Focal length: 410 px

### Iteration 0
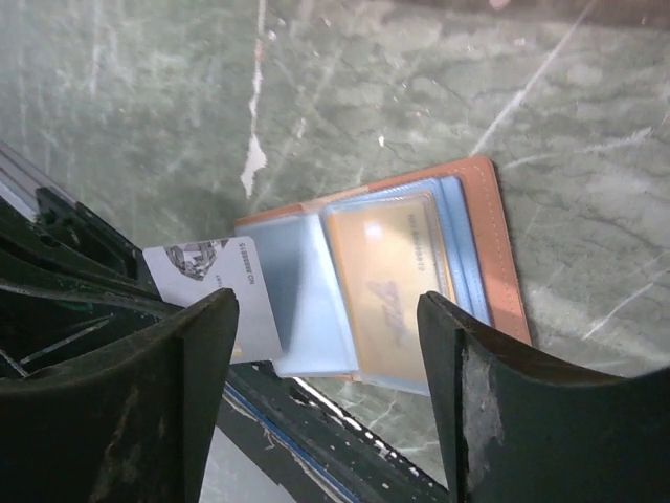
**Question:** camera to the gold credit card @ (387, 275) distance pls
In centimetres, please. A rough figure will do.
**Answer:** 19 centimeters.

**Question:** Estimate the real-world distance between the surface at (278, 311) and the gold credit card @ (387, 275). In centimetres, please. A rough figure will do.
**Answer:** 8 centimeters.

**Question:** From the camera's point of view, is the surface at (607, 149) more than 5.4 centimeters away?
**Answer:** Yes.


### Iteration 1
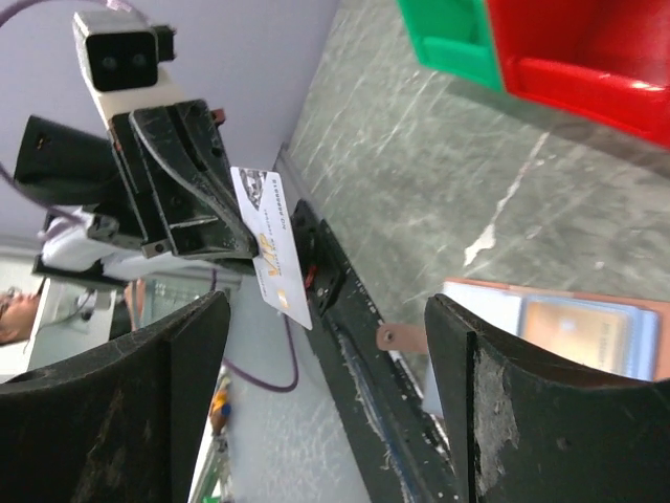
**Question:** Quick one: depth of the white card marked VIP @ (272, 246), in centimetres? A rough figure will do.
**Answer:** 22 centimeters.


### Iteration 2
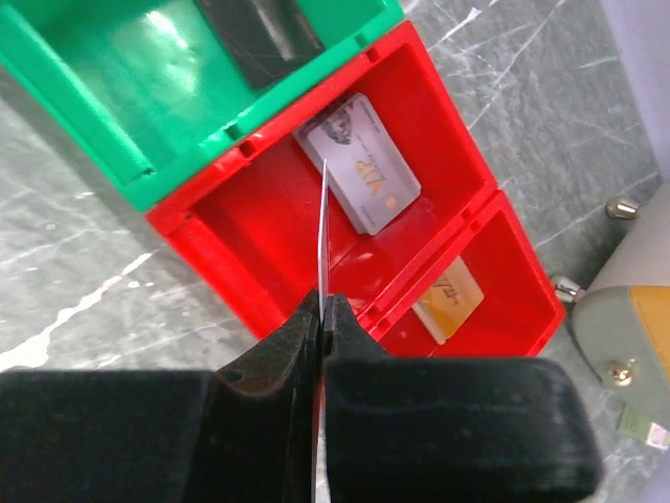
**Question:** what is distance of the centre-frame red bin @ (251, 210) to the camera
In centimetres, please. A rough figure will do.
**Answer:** 28 centimeters.

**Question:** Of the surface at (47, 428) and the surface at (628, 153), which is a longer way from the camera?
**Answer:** The surface at (628, 153).

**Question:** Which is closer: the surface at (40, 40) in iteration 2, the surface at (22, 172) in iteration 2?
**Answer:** The surface at (40, 40) in iteration 2.


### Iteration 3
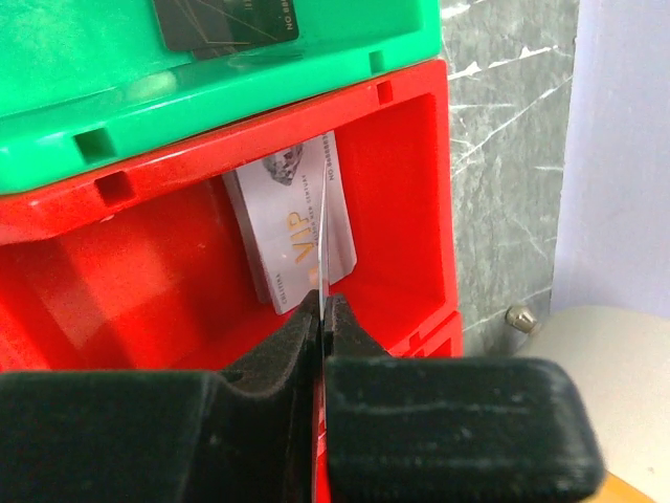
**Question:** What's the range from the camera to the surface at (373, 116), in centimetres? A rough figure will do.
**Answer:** 18 centimeters.

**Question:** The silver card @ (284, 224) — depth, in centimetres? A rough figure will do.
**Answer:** 20 centimeters.

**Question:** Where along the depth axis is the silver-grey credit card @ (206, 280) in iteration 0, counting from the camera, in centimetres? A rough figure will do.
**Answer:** 21 centimeters.

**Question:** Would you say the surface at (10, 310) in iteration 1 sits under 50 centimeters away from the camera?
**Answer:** No.


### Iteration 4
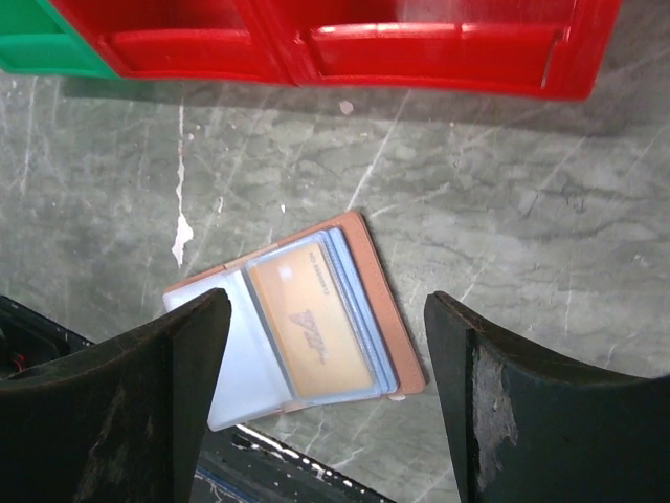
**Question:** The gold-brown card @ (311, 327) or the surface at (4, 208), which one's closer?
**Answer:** The gold-brown card @ (311, 327).

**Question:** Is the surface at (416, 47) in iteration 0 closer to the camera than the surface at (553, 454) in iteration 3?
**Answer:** No.

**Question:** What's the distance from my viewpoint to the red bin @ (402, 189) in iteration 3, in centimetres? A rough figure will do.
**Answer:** 19 centimeters.


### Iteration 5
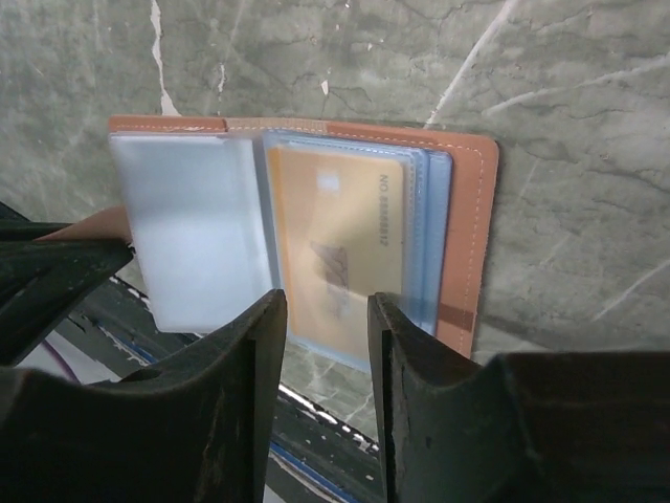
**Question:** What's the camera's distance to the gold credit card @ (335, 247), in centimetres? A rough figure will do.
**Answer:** 15 centimeters.

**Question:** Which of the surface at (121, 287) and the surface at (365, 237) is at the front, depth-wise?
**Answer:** The surface at (365, 237).

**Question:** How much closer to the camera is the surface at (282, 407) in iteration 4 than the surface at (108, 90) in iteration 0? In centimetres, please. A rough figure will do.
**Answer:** 6 centimeters.

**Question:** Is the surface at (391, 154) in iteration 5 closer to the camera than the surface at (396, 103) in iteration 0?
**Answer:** Yes.

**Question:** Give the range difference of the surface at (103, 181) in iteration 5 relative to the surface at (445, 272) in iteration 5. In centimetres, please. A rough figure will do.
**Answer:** 10 centimeters.

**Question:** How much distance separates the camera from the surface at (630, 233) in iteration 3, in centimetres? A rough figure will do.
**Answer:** 43 centimeters.

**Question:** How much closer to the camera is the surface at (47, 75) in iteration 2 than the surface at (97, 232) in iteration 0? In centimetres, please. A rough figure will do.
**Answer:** 21 centimeters.

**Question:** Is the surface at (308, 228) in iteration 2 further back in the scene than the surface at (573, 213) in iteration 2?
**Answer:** No.

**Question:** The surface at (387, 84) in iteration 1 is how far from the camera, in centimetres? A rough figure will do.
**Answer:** 47 centimeters.

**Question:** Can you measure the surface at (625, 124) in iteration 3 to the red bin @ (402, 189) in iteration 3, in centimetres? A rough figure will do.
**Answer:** 34 centimeters.

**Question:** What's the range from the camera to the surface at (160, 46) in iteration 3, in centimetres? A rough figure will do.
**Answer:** 16 centimeters.

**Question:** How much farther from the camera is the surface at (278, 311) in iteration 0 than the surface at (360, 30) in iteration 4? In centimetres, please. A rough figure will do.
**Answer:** 8 centimeters.

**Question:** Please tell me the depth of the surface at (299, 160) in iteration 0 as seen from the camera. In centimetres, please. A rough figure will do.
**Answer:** 22 centimeters.

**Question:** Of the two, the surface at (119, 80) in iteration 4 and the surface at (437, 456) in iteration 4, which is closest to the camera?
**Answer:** The surface at (437, 456) in iteration 4.

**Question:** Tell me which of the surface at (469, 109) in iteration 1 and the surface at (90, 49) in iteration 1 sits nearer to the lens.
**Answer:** The surface at (90, 49) in iteration 1.

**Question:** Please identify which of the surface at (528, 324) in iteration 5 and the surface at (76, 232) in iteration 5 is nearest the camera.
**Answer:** The surface at (528, 324) in iteration 5.

